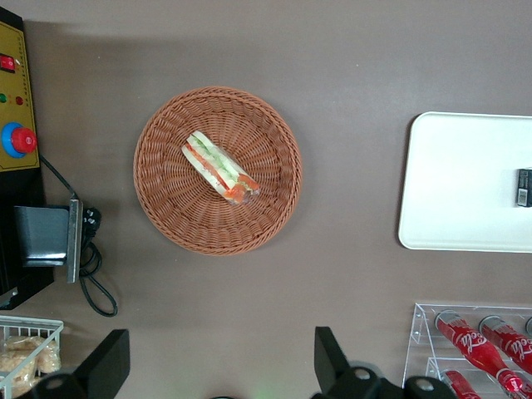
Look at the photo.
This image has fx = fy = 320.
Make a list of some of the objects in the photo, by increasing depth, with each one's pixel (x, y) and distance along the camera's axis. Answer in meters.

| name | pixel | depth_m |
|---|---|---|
| wrapped sandwich | [219, 169] | 0.508 |
| red cola bottle | [475, 347] | 0.569 |
| red cola bottle | [518, 347] | 0.590 |
| round wicker basket | [175, 199] | 0.610 |
| white tray | [461, 176] | 0.620 |
| packaged bread | [48, 361] | 0.640 |
| white plastic basket | [49, 329] | 0.661 |
| clear plastic bin | [430, 353] | 0.699 |

